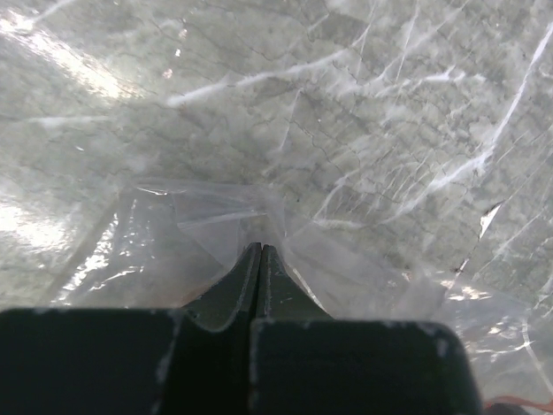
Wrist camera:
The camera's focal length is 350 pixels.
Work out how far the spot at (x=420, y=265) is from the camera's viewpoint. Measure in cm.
20.1 cm
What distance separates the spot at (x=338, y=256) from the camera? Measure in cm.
17.8 cm
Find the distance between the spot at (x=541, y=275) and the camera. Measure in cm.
24.7 cm
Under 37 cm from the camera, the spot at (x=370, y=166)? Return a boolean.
true
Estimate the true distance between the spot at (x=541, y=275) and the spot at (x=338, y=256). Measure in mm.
176 mm
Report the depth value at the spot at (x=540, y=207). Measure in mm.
231 mm
